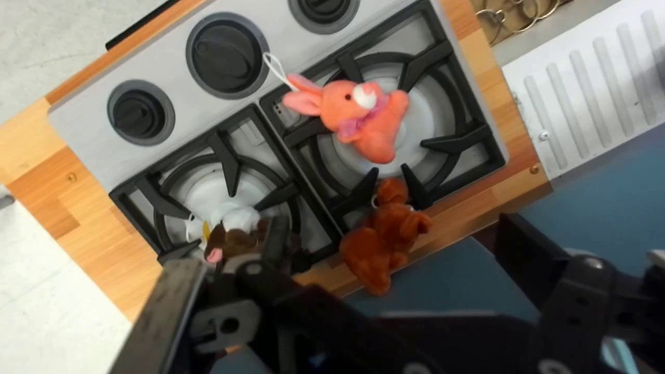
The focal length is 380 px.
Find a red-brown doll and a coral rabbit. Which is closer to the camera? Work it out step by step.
Red-brown doll: at (387, 229), depth ≈ 27.0 cm
Coral rabbit: at (343, 106), depth ≈ 23.8 cm
Compare the depths: 23.8 < 27.0
Answer: coral rabbit
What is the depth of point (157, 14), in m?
0.29
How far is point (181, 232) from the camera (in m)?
0.31
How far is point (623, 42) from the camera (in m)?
0.28
